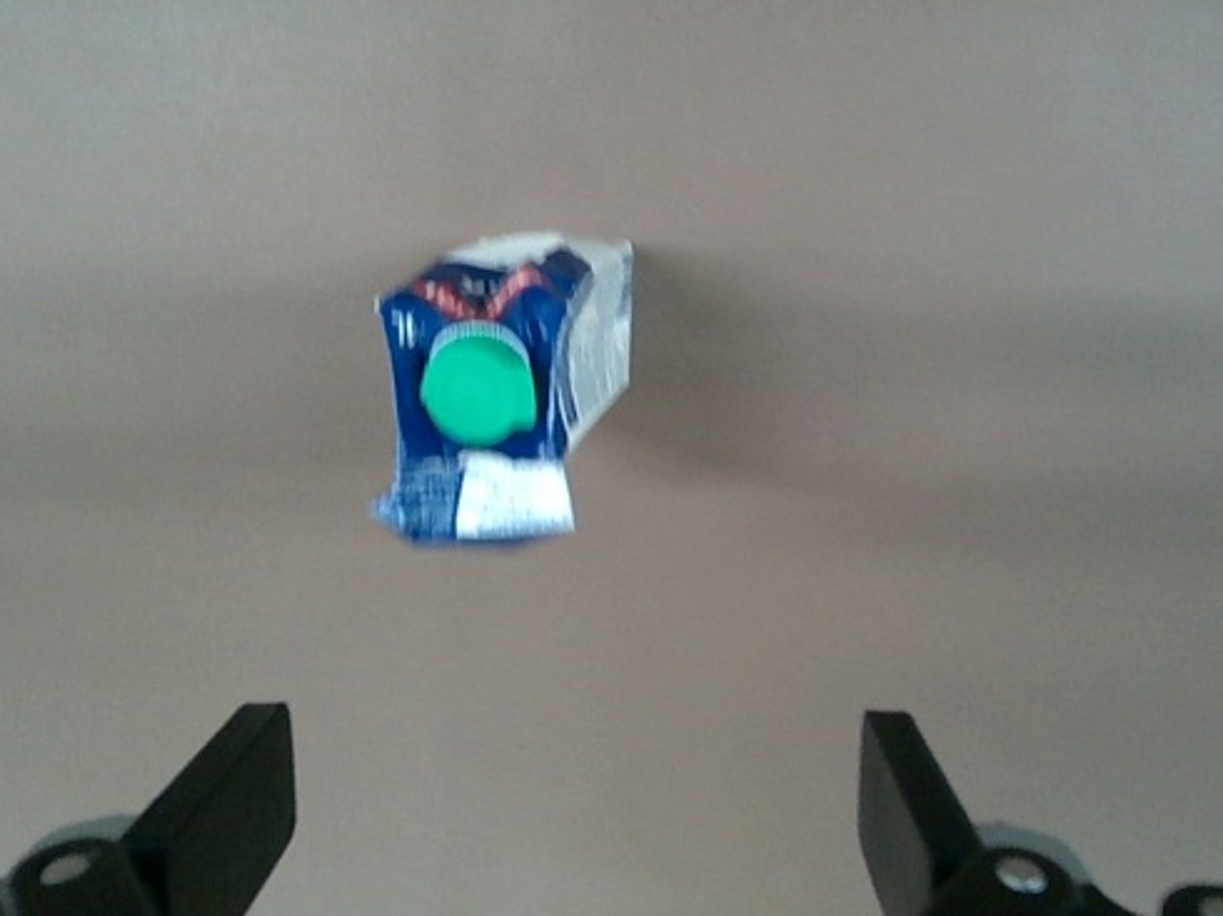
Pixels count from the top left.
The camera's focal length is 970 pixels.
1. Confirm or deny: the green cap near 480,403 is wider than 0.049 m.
No
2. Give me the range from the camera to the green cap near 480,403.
0.282 m
